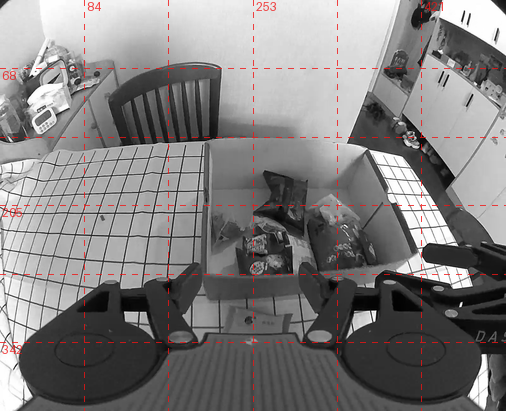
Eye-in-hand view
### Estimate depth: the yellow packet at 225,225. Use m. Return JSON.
{"value_m": 0.344}

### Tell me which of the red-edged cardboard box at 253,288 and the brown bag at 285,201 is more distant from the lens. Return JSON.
{"value": "brown bag"}

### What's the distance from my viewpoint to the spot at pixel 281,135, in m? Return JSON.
{"value_m": 1.290}

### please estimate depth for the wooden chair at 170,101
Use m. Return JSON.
{"value_m": 0.832}

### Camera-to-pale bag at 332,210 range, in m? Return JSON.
{"value_m": 0.361}

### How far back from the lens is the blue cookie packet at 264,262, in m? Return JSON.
{"value_m": 0.309}

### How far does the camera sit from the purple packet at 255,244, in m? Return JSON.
{"value_m": 0.318}

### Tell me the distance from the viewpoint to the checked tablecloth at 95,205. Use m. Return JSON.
{"value_m": 0.380}

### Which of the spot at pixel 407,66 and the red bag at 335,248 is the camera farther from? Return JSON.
{"value": "spot at pixel 407,66"}

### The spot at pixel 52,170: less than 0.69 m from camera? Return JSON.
{"value": true}

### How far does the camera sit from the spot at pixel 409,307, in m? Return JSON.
{"value_m": 0.070}

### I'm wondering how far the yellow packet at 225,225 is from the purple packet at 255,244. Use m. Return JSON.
{"value_m": 0.056}

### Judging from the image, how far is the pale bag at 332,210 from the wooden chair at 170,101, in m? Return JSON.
{"value_m": 0.777}

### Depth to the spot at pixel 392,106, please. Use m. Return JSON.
{"value_m": 2.175}

